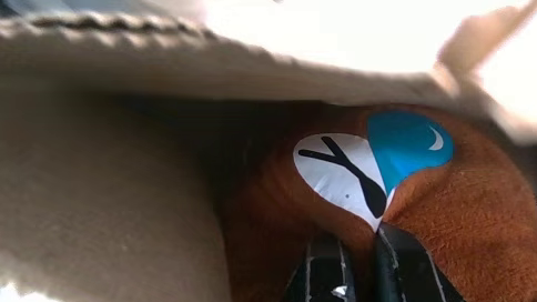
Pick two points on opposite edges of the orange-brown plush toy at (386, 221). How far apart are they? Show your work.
True size ≈ 7.4 cm
Edge pixels: (227, 241), (535, 204)
Size in the image = √((535 − 227)² + (241 − 204)²) = 310 px
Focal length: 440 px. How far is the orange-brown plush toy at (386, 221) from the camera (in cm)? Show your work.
Distance from the camera = focal length × true size ÷ size in the image = 440 × 7.4 ÷ 310 = 10.5 cm
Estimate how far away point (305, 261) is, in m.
0.079
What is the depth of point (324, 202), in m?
0.092
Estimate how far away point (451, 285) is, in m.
0.069
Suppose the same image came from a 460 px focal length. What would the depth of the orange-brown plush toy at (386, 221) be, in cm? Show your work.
Distance from the camera = focal length × true size ÷ size in the image = 460 × 7.4 ÷ 310 = 11.0 cm
